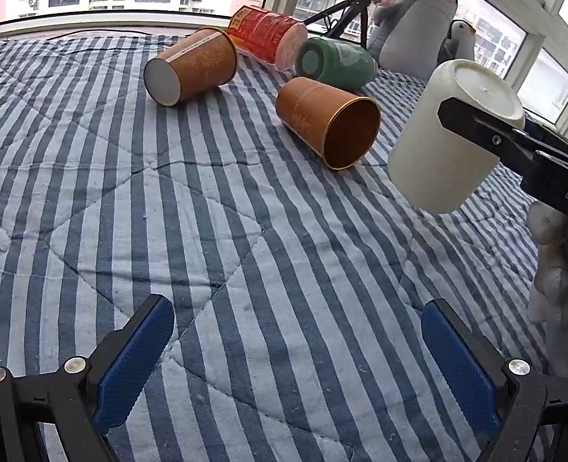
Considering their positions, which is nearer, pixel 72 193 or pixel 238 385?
pixel 238 385

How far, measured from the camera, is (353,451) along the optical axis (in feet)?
0.424

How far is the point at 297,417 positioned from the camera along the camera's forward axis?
13.7 cm

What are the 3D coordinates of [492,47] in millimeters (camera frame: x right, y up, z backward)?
(709, 613, -782)

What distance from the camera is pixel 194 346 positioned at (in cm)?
15.0

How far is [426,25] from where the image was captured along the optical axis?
0.555 meters

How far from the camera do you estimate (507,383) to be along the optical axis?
0.197 ft

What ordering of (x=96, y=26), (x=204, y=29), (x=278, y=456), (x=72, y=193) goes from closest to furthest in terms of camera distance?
(x=278, y=456) < (x=72, y=193) < (x=204, y=29) < (x=96, y=26)

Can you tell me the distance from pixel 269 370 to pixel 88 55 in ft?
1.468

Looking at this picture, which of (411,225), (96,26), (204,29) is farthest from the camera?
(96,26)

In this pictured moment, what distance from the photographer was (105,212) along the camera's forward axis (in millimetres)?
189

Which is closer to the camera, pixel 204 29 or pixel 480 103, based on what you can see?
pixel 480 103

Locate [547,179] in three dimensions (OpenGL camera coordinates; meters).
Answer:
(0.116, 0.020, -0.105)

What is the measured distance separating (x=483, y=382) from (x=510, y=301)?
225mm

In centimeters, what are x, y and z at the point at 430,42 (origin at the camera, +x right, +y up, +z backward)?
(33.5, 42.6, -58.4)

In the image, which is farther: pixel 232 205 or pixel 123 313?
pixel 232 205

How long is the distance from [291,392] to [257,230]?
0.355 feet

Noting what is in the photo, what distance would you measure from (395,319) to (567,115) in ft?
6.122

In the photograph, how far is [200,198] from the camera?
0.727 feet

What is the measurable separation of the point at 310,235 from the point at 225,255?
2.45 inches

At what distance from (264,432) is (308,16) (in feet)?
2.508

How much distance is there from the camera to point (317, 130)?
0.258 meters

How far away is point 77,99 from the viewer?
267mm
